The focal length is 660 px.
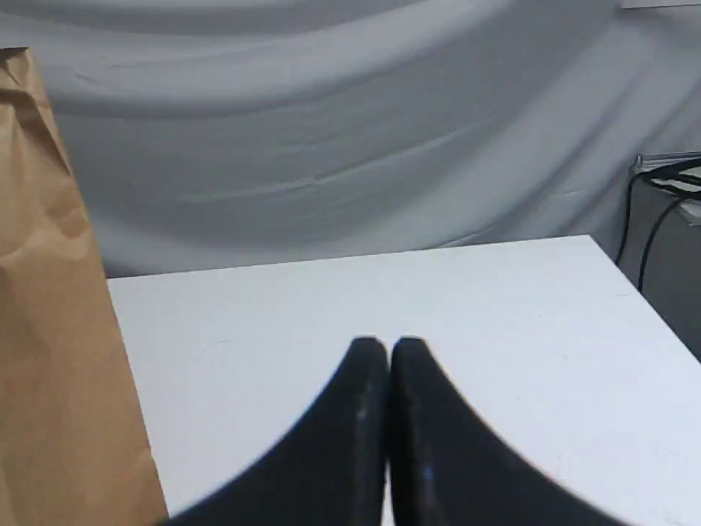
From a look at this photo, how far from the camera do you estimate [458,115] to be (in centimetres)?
110.3

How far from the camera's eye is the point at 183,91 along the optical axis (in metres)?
1.063

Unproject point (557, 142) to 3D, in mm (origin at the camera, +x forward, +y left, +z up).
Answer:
(1130, -360, 209)

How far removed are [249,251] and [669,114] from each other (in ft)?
2.562

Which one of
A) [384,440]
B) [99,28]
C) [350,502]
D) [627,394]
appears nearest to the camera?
[350,502]

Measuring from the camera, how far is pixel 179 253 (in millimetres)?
1216

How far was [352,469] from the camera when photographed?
0.073m

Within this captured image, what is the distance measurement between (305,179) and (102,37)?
0.382 metres

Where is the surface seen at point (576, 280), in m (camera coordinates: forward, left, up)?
(0.631, -0.217, -0.017)

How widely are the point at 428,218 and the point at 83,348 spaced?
38.10 inches

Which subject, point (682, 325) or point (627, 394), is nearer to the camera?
point (627, 394)

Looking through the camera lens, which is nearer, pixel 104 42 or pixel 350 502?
pixel 350 502

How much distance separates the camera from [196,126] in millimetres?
1093

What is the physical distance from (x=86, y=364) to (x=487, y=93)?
0.915 metres

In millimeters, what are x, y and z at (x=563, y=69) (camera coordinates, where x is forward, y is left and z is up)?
(1064, -350, 319)

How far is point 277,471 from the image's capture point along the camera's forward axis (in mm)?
73

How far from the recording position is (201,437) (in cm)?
47.4

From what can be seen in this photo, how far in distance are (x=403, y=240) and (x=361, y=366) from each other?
45.33 inches

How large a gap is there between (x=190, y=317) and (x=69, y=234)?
1.147 ft

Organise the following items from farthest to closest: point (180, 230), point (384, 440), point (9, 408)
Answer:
point (180, 230) > point (9, 408) > point (384, 440)

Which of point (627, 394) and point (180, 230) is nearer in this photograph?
point (627, 394)

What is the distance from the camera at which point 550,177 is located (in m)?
1.162

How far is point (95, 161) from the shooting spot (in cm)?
111.3
